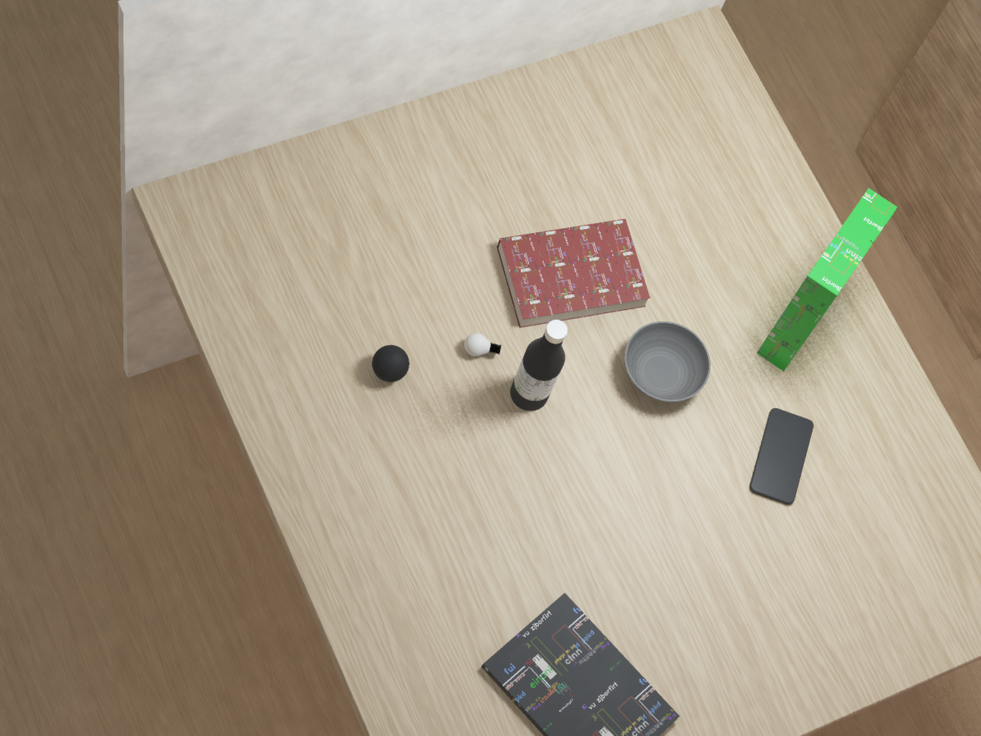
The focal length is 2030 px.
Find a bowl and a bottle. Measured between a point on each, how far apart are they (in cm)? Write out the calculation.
Bowl: at (667, 361), depth ≈ 318.1 cm
Bottle: at (539, 368), depth ≈ 298.3 cm
Gap across the image ≈ 20.5 cm
Depth gap = 318.1 − 298.3 = 19.8 cm
Straight-line distance = √(gap across the image² + depth gap²) = √(20.5² + 19.8²) = 28.5 cm
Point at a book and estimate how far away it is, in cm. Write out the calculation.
Location: (572, 272)
Opposite edges: (507, 283), (638, 261)
Size in the image = √((638 − 507)² + (283 − 261)²) = 133 px
True size ≈ 21.7 cm
Distance from the camera = focal length × true size / size in the image = 2030 × 21.7 / 133 = 331.2 cm
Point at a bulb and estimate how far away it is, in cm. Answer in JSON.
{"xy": [480, 345], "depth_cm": 311.0}
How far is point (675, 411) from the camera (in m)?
3.153
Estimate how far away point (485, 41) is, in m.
3.236
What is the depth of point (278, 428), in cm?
303.8
